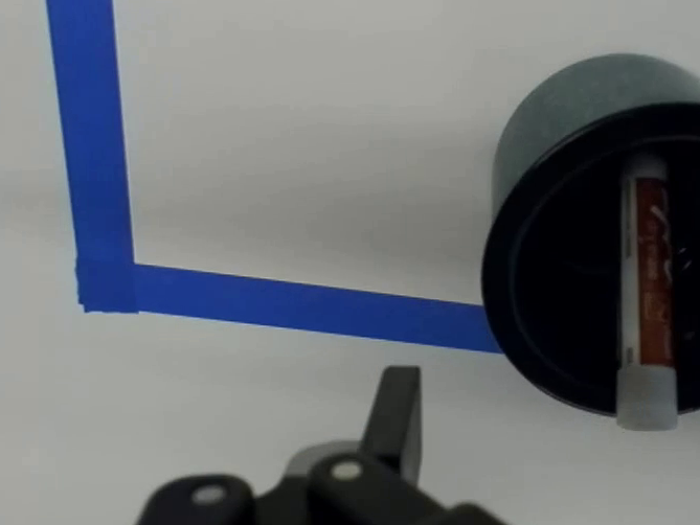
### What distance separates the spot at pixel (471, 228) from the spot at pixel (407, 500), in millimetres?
Approx. 219mm.

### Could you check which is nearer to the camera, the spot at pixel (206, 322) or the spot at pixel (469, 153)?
The spot at pixel (469, 153).

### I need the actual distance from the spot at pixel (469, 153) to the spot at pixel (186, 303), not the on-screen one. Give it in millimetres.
Approx. 142mm.

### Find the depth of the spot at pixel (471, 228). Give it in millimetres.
Approx. 315mm.

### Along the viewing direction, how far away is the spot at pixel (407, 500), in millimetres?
Approx. 106mm.

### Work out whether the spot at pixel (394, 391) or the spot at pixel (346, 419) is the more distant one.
The spot at pixel (346, 419).

